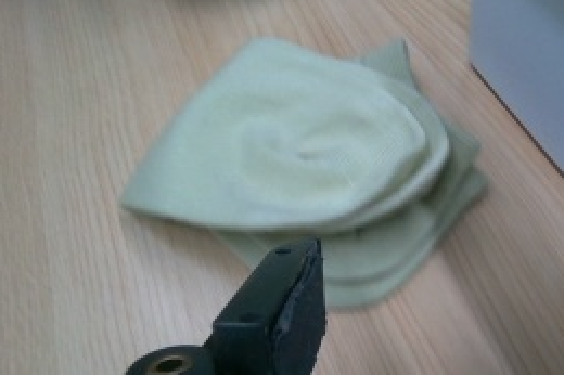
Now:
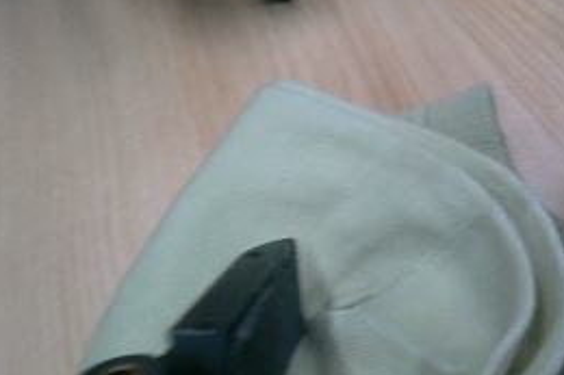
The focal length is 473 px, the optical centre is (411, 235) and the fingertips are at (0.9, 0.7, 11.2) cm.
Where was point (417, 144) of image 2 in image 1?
[354, 73]
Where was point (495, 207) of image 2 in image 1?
[404, 108]
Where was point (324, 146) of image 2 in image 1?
[292, 71]
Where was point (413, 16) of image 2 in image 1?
out of view
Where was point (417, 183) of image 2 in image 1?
[355, 93]
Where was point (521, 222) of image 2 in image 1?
[420, 116]
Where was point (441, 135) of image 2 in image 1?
[370, 69]
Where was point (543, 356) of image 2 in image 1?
[424, 165]
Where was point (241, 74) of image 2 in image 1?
[222, 33]
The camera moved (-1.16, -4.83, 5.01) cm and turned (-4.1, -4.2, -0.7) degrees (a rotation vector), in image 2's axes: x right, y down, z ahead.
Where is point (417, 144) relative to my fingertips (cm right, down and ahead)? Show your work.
In image 1: (354, 73)
Lens distortion: small
Corrected for the turn = (354, 73) rotated by (4.1, 4.2, 0.7) degrees = (390, 35)
Disparity in y = 35 - 144 = -109 px
Pixels from centre = 35 - 235 = -200 px
Depth = (focal length · move down - pixels from centre · move ahead) / disparity = (473 · (-4.83) - (-200) · 5.01) / (-109) = (-2284.59 - (-1002)) / (-109) = -1282.59 / (-109) = 11.8 cm
Right of the camera = (x - centre x) · depth / focal length = (417 - 411) · 11.8 / 473 = 0.1 cm
Down from the camera = (y - centre y) · depth / focal length = (144 - 235) · 11.8 / 473 = -2.3 cm
Offset = (right, down, depth) - fingertips = (0.1, -2.3, 11.8) - (0.9, 0.7, 11.2) = (-0.8, -3.0, 0.6) cm
Would the fingertips close on that exact spot? no
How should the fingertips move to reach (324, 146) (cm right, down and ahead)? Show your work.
In image 1: (292, 71)
Lens distortion: small
Corrected for the turn = (292, 71) rotated by (4.1, 4.2, 0.7) degrees = (328, 34)
Disparity in y = 34 - 146 = -112 px
Pixels from centre = 34 - 235 = -201 px
Depth = (focal length · move down - pixels from centre · move ahead) / disparity = (473 · (-4.83) - (-201) · 5.01) / (-112) = (-2284.59 - (-1007.01)) / (-112) = -1277.58 / (-112) = 11.4 cm
Right of the camera = (x - centre x) · depth / focal length = (324 - 411) · 11.4 / 473 = -2.1 cm
Down from the camera = (y - centre y) · depth / focal length = (146 - 235) · 11.4 / 473 = -2.1 cm
Offset = (right, down, depth) - fingertips = (-2.1, -2.1, 11.4) - (0.9, 0.7, 11.2) = (-3.0, -2.8, 0.2) cm
Would the fingertips close on that exact spot? no
